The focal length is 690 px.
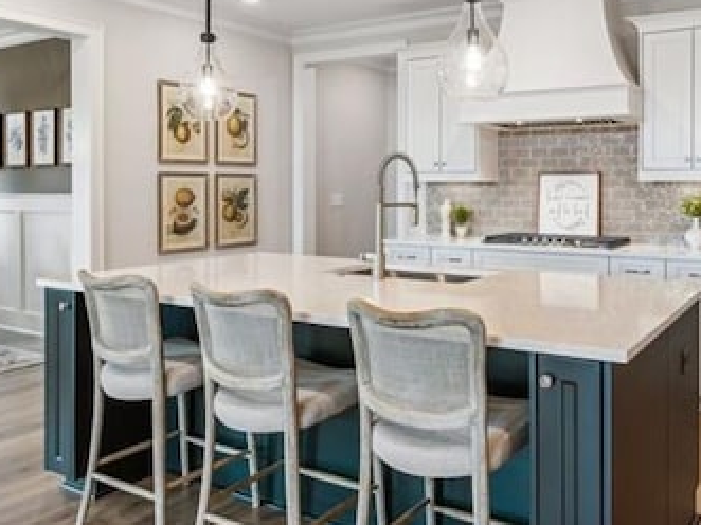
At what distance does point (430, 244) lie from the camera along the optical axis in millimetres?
4788

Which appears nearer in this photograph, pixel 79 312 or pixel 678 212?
pixel 79 312

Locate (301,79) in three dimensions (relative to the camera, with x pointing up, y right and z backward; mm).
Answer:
(1649, -418, -6175)

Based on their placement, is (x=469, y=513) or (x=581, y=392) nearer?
(x=581, y=392)

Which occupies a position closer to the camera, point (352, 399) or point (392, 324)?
point (392, 324)

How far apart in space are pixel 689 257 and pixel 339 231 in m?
3.96

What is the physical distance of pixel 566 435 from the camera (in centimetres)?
176

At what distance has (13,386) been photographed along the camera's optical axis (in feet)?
15.9

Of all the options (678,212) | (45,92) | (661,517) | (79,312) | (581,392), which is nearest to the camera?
(581,392)

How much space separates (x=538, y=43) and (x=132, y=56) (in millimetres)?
2850

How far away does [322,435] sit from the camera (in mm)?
2749

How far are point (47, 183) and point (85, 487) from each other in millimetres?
3898

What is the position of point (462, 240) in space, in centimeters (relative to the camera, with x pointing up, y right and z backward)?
(16, 82, -491)

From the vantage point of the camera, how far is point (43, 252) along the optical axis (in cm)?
616

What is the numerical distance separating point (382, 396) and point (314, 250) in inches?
178

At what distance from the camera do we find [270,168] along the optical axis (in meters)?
6.14

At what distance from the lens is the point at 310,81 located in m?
6.18

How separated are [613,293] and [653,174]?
2076 mm

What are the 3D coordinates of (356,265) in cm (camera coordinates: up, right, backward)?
(-1, 4, -338)

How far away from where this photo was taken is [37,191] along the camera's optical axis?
6246 mm

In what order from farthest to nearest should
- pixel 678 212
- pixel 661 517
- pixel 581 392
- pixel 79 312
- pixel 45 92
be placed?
pixel 45 92 > pixel 678 212 > pixel 79 312 > pixel 661 517 > pixel 581 392

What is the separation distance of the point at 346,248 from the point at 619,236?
10.8 ft

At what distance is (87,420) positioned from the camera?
314 cm
